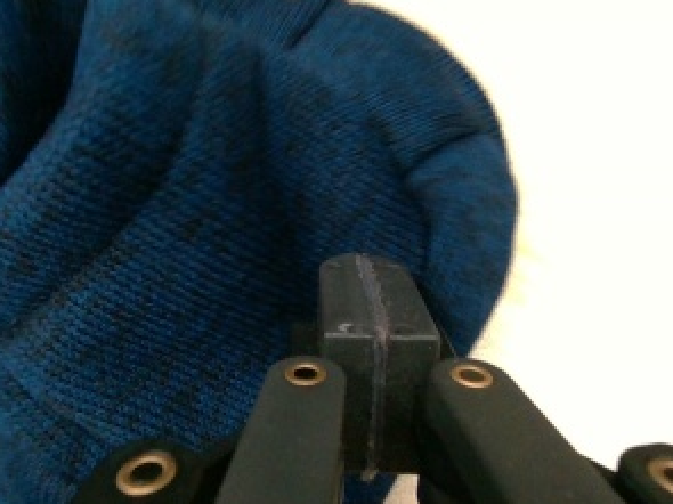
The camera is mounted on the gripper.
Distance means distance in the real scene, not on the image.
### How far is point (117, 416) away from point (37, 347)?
0.020m

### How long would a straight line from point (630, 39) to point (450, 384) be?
0.154m

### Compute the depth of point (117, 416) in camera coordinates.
0.093m

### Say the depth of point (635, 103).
0.156m

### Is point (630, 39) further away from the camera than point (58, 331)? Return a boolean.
true

